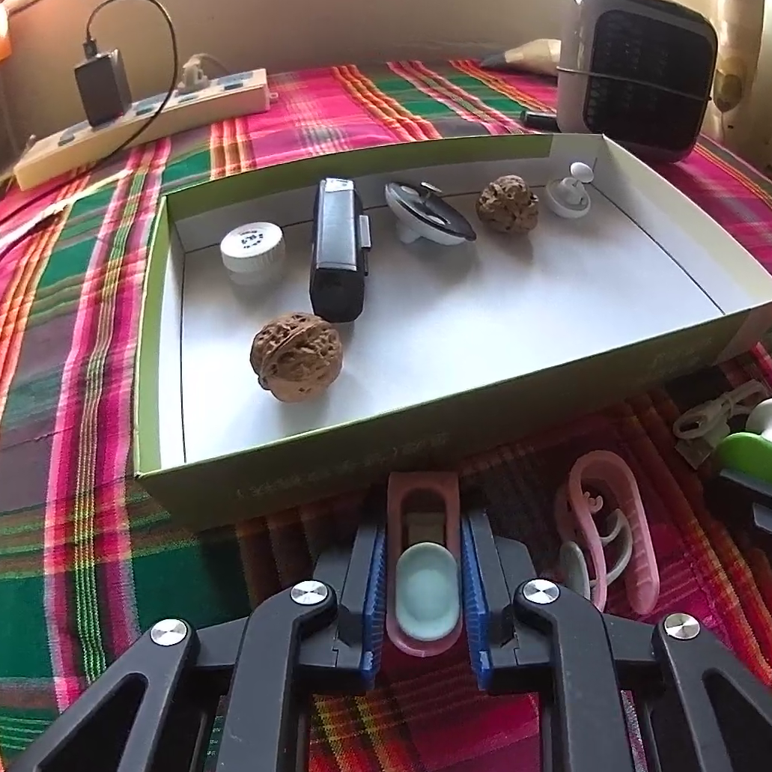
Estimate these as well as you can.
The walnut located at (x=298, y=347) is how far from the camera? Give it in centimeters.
13.4cm.
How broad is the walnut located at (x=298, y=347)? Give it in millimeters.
29mm.
